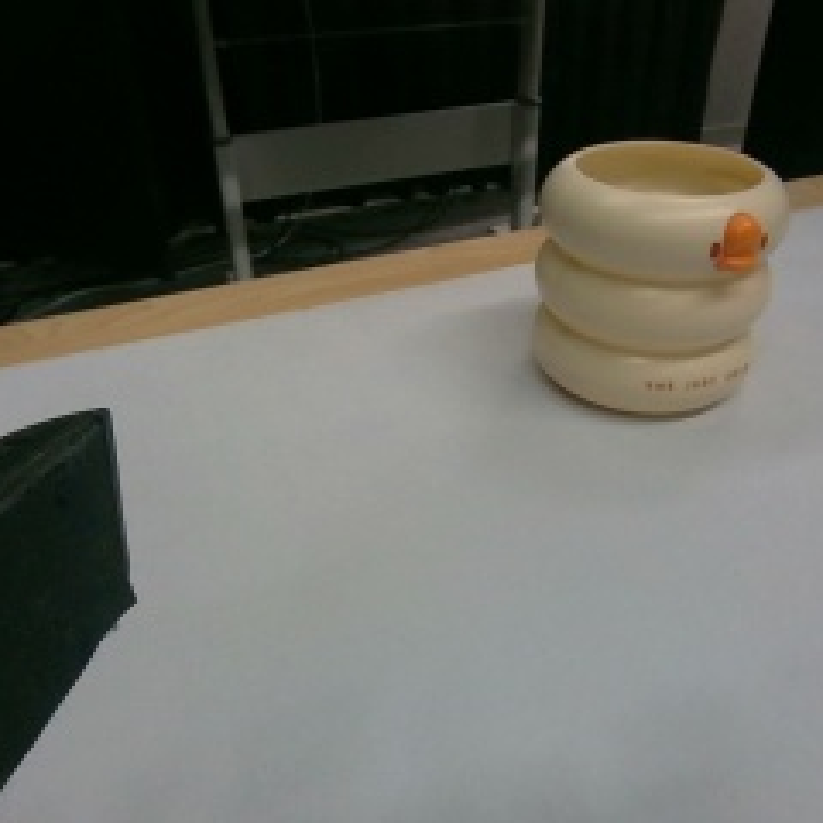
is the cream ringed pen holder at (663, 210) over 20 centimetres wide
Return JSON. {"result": false}
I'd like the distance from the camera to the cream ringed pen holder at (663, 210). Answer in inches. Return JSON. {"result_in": 11.2}
